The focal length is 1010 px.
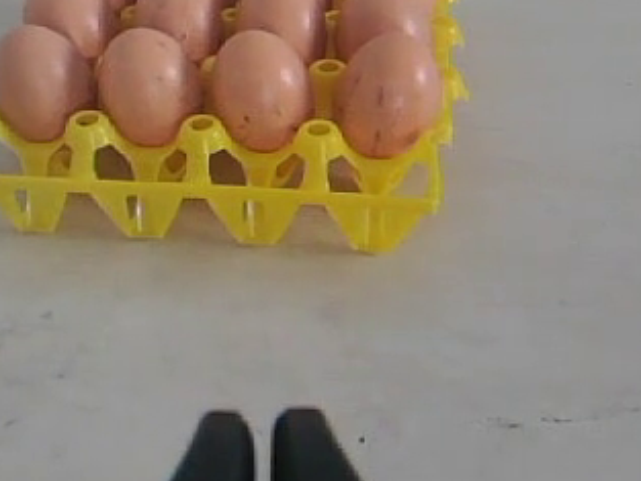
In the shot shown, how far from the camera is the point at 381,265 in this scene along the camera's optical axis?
42.1 cm

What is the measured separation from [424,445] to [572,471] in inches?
1.91

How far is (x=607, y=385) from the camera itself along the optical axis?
1.214ft

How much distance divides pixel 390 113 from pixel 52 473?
0.636 ft

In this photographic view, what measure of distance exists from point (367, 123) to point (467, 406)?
0.126 meters

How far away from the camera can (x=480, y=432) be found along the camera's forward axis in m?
0.353

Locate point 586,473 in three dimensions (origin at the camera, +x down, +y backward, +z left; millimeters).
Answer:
(77, -341, -87)

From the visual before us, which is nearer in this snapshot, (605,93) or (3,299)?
(3,299)

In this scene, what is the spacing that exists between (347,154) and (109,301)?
117 mm

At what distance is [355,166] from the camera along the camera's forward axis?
43.0cm

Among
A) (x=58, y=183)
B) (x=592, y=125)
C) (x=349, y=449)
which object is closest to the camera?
(x=349, y=449)

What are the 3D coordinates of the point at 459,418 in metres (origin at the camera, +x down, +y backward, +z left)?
(0.062, -0.358, -0.048)

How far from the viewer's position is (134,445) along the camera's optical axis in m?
0.343

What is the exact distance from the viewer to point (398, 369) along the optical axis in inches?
14.78

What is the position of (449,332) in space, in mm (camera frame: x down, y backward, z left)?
(35, -390, -49)

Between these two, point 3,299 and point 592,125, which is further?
point 592,125

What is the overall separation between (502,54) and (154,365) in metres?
0.286

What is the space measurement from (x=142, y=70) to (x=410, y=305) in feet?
0.480

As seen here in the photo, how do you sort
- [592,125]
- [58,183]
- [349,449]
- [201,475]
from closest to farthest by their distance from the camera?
[201,475] < [349,449] < [58,183] < [592,125]

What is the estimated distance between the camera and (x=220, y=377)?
37.1 cm

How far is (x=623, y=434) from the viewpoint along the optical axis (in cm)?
35.4

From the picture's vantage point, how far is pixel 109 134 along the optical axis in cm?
42.1

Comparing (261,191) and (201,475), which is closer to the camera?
(201,475)
